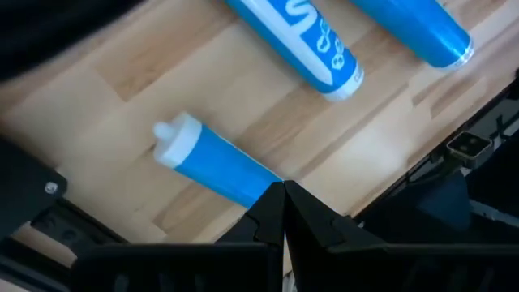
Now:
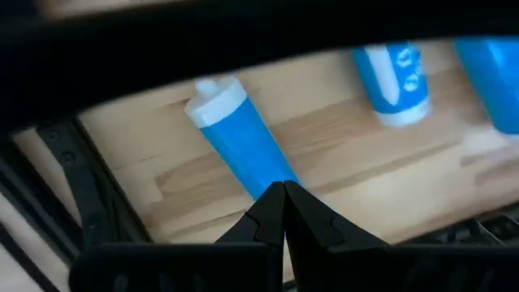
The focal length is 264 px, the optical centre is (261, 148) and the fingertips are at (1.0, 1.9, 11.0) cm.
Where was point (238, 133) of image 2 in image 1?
[208, 159]
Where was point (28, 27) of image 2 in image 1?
out of view
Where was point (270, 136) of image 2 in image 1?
[236, 150]
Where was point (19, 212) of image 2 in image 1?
out of view
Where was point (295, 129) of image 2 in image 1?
[257, 133]
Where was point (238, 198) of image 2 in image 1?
[231, 210]
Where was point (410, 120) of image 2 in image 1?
[351, 90]
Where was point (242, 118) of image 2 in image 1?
[206, 146]
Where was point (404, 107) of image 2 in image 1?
[340, 83]
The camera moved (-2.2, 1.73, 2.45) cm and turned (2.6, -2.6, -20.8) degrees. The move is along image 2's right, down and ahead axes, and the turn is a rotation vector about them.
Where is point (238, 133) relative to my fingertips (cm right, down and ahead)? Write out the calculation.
In image 1: (208, 159)
Lens distortion: small
Corrected for the turn = (208, 159) rotated by (-2.6, 2.6, 20.8) degrees = (217, 153)
Parallax in x = 217 - 238 = -21 px
Pixels from centre = 217 - 261 = -44 px
Depth = (focal length * move right - pixels from centre * move ahead) / parallax = (264 * (-2.2) - (-44) * 2.45) / (-21) = (-580.8 - (-107.8)) / (-21) = -473 / (-21) = 22.5 cm
Right of the camera = (x - centre x) * depth / focal length = (238 - 261) * 22.5 / 264 = -2.0 cm
Down from the camera = (y - centre y) * depth / focal length = (133 - 148) * 22.5 / 264 = -1.3 cm
Offset = (right, down, depth) - fingertips = (-2.0, -1.3, 22.5) - (1.0, 1.9, 11.0) = (-3.0, -3.2, 11.5) cm
Between the fingers? no
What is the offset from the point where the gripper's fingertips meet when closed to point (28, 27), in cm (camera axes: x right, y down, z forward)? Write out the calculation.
In image 1: out of view, so can't triangulate
Depth by eye: about 17.7 cm
Right of the camera: about -15.8 cm
Down from the camera: about -8.2 cm
Offset = (right, down, depth) - fingertips = (-15.8, -8.2, 17.7) - (1.0, 1.9, 11.0) = (-16.8, -10.1, 6.7) cm
Between the fingers? no
